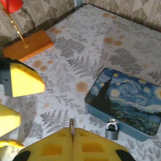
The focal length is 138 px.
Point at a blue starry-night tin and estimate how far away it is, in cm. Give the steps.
Location: (129, 96)
Edge pixels: (117, 125), (135, 77)
Span in the image = √((135 − 117)² + (125 − 77)²) = 51 px
Real span ≈ 13.3 cm
Distance from the camera = focal length × real span ÷ span in the image = 138 × 13.3 ÷ 51 = 36.0 cm
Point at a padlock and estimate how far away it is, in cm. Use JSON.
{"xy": [111, 129], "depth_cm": 34.6}
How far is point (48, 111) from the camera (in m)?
0.434
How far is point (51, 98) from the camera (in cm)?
45.7
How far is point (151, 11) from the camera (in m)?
0.526
